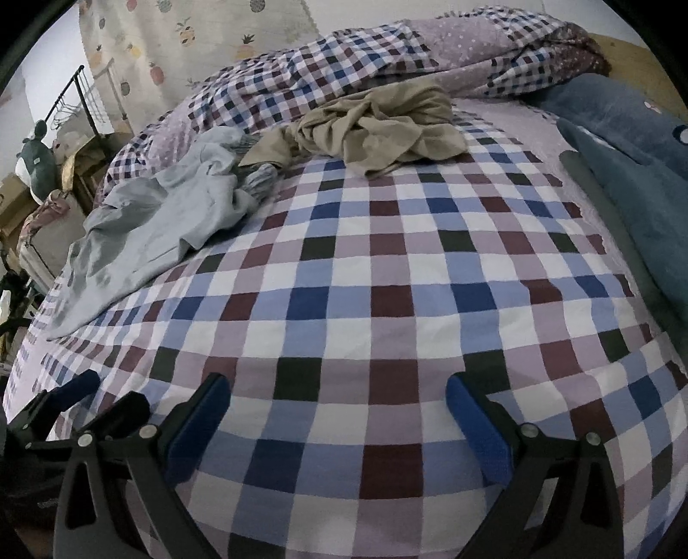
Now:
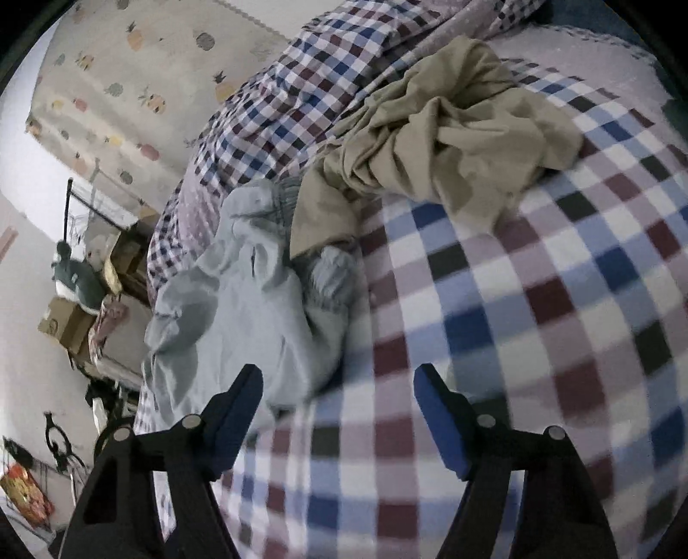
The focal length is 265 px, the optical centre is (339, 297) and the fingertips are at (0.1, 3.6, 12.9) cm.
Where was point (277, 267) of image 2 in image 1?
[227, 168]
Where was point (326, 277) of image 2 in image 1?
[255, 176]
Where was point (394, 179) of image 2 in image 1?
[324, 140]
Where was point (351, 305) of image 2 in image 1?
[263, 199]
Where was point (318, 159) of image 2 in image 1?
[285, 125]
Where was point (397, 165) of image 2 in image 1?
[329, 132]
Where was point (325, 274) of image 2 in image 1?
[256, 174]
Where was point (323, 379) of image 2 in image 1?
[228, 224]
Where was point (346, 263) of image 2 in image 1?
[272, 173]
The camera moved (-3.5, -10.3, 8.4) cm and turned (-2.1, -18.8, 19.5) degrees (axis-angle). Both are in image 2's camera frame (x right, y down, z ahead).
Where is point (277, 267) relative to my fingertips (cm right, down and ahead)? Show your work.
Same point in image 1: (227, 168)
Lens distortion: too large to triangulate
Estimated depth ≈ 21.9 cm
Right of the camera = (x - centre x) · depth / focal length = (277 - 339) · 21.9 / 265 = -5.1 cm
Down from the camera = (y - centre y) · depth / focal length = (267 - 297) · 21.9 / 265 = -2.5 cm
From the fingertips = (right, down, depth) - fingertips = (-5.1, -2.5, 21.9) - (0.1, 3.6, 12.9) = (-5.2, -6.1, 9.0) cm
If I closed now, would that point be between the fingertips? no
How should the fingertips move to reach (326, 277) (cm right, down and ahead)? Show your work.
Same point in image 1: (255, 176)
Lens distortion: too large to triangulate
Estimated depth ≈ 18.9 cm
Right of the camera = (x - centre x) · depth / focal length = (326 - 339) · 18.9 / 265 = -0.9 cm
Down from the camera = (y - centre y) · depth / focal length = (277 - 297) · 18.9 / 265 = -1.4 cm
From the fingertips = (right, down, depth) - fingertips = (-0.9, -1.4, 18.9) - (0.1, 3.6, 12.9) = (-1.0, -5.0, 6.0) cm
If I closed now, would that point be between the fingertips? no
